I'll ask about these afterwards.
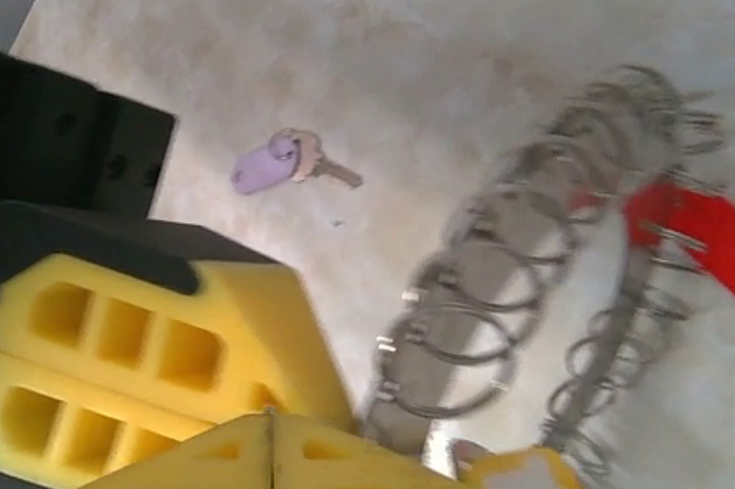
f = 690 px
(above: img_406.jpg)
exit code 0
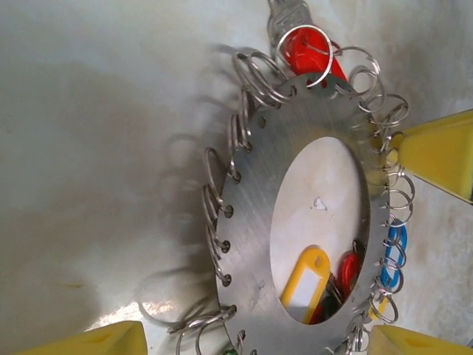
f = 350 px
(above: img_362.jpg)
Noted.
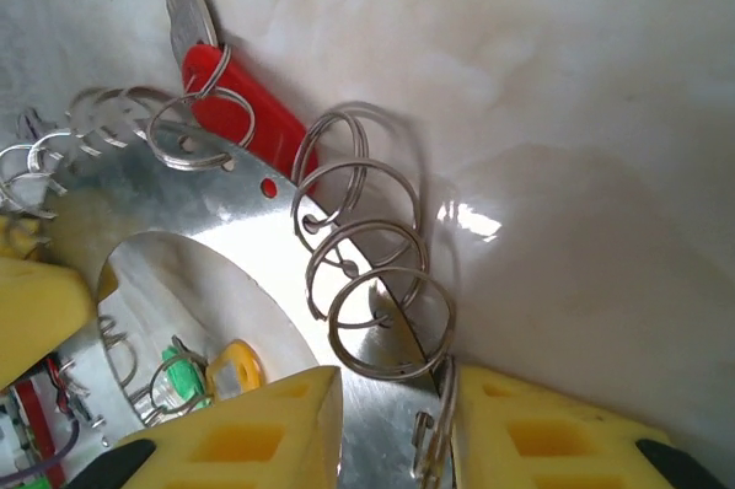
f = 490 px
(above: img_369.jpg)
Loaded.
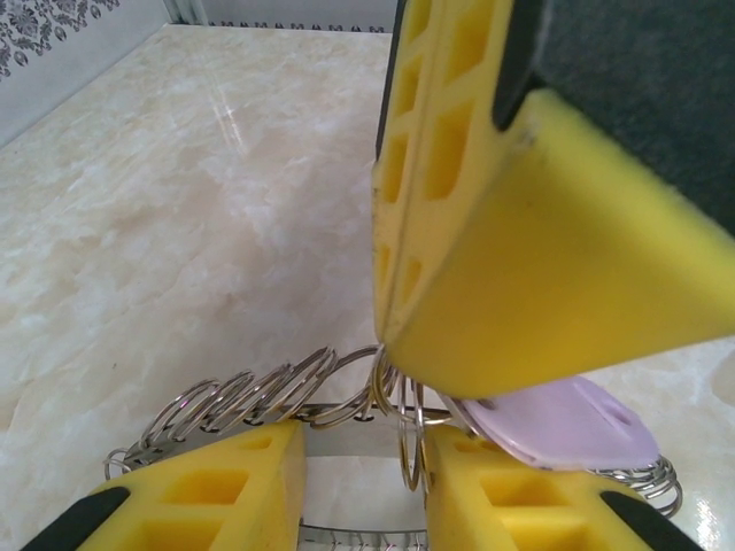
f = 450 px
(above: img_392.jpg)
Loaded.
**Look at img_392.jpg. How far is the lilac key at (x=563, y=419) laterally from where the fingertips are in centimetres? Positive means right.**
3.4

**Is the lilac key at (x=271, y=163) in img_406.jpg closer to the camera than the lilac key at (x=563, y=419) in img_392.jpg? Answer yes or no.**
no

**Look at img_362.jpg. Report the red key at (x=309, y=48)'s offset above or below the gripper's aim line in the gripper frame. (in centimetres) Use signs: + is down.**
-7.1

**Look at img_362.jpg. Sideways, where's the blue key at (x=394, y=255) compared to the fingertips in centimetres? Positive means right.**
9.4

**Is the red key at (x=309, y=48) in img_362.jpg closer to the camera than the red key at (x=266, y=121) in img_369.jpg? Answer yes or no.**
no

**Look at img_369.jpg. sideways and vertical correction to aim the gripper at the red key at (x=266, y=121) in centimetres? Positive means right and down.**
(-2.9, -4.3)

